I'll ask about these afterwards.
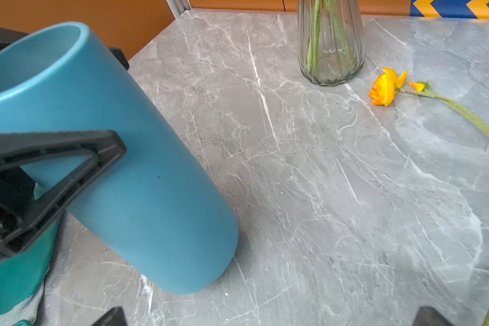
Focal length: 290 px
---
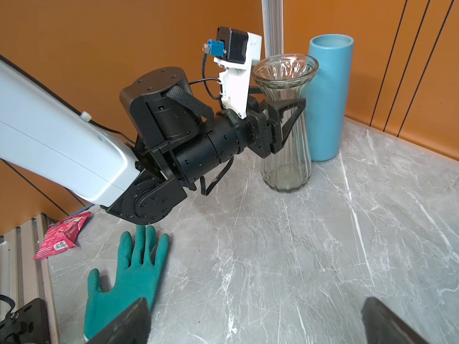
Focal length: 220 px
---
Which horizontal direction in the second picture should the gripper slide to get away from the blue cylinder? Left
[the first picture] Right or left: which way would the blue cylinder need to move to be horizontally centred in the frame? Right
